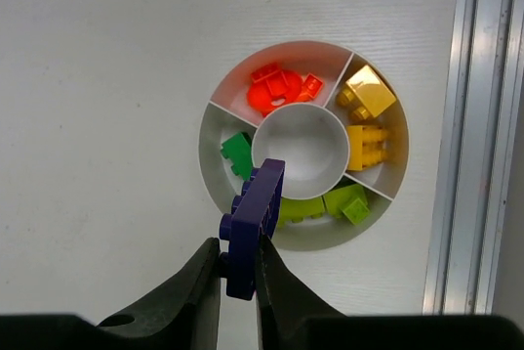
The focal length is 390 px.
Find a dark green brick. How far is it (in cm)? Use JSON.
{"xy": [236, 151], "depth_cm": 30.9}
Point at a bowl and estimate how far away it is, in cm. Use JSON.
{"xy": [321, 242], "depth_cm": 28.8}
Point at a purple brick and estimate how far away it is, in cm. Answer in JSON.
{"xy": [253, 213], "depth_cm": 13.7}
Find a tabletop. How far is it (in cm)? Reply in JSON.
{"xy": [76, 104], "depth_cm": 38.3}
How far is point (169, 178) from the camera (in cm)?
38.3
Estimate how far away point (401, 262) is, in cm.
36.7
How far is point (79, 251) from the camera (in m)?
0.41
